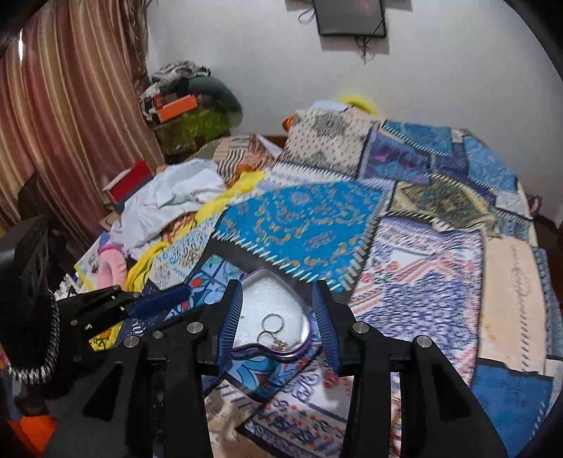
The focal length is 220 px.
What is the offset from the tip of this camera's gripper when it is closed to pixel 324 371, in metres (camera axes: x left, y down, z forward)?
(-0.040, 0.077, 0.021)

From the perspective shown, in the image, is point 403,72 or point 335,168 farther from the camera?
point 403,72

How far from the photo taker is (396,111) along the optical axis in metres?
1.044

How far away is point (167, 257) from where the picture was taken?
0.352m

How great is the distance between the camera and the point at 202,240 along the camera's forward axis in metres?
0.335

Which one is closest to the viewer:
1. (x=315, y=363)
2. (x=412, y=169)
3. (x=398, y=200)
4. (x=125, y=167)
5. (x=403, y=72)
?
(x=315, y=363)

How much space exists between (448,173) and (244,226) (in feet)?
1.772

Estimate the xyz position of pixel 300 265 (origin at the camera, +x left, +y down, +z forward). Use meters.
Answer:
(-0.034, 0.041, 0.275)

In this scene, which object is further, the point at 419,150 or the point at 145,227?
the point at 145,227

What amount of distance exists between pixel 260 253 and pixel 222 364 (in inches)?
8.61

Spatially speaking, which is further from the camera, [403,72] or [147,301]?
[403,72]

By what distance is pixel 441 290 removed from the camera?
0.165m

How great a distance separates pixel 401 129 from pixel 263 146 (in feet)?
1.989

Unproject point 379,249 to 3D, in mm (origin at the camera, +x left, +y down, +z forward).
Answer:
(-138, 21, 259)

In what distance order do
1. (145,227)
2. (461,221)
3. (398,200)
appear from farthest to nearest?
(145,227)
(398,200)
(461,221)

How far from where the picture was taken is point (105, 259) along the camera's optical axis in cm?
53.3

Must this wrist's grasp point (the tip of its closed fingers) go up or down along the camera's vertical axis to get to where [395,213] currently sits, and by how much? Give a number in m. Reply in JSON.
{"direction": "up", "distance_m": 0.068}

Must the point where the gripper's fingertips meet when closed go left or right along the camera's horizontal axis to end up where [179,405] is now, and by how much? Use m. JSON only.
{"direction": "left", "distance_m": 0.027}

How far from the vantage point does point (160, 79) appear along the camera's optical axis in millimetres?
1196

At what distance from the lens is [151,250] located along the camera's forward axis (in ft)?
1.830

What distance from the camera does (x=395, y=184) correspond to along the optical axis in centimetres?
38.5

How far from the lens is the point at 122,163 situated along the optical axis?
4.484 ft

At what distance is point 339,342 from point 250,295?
16.9 cm

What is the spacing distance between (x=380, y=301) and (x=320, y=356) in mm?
89

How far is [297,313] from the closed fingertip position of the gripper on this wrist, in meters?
0.088

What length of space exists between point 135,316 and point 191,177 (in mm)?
806

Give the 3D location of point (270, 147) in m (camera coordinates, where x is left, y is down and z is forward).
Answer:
(0.018, -0.391, 0.937)
